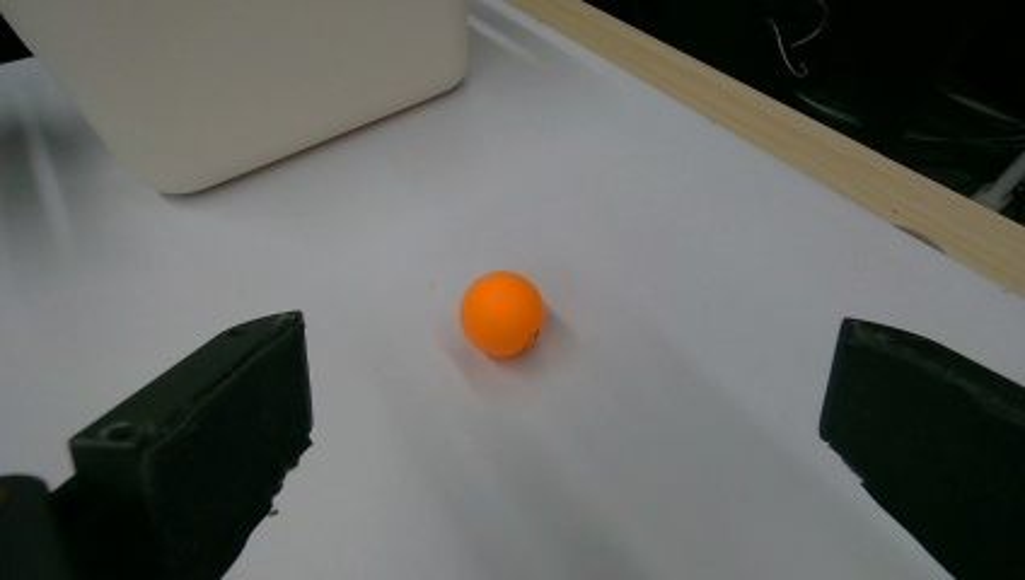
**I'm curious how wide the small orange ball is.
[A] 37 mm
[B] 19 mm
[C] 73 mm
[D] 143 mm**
A

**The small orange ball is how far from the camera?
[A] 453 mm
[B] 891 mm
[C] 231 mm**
C

